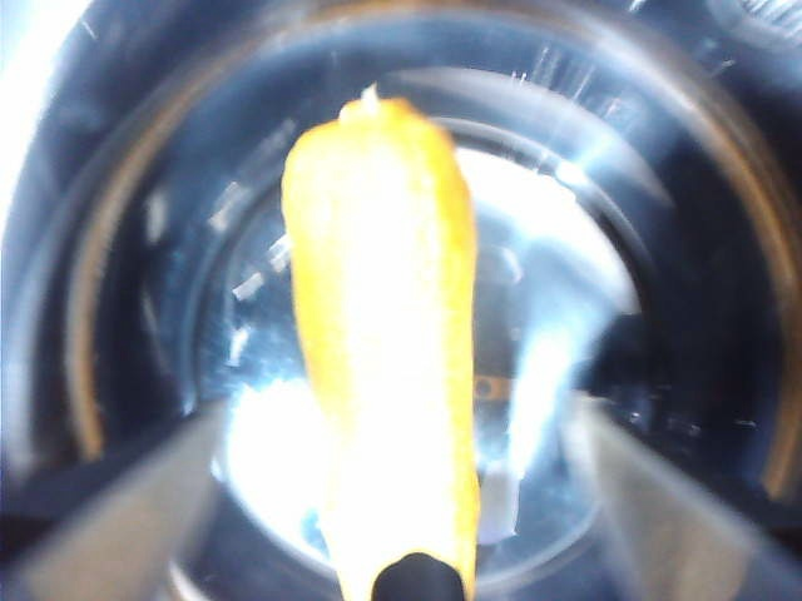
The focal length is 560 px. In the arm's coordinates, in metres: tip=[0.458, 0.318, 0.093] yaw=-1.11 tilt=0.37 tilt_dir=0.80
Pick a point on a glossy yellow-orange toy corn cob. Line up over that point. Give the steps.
Glossy yellow-orange toy corn cob: at (382, 338)
Spot straight below the gripper: (410, 407)
Offset right in the image ≈ -0.001 m
Offset up in the image ≈ 0.020 m
Image right, in the arm's axes = (cos(yaw), sin(yaw)) = (cos(-1.11), sin(-1.11)) = (0.445, -0.896)
Image up, in the arm's axes = (-sin(yaw), cos(yaw)) = (0.896, 0.445)
Move = offset right × image right + offset up × image up = -0.001 × (0.445, -0.896) + 0.020 × (0.896, 0.445) = (0.017, 0.010) m
New position = tip + move = (0.458, 0.318) + (0.017, 0.010) = (0.475, 0.328) m
Length of the move = √(0.017² + 0.010²) = 0.01972 m
Lined up before moving (within 0.02 m)? 0.01972 < 0.02, so yes
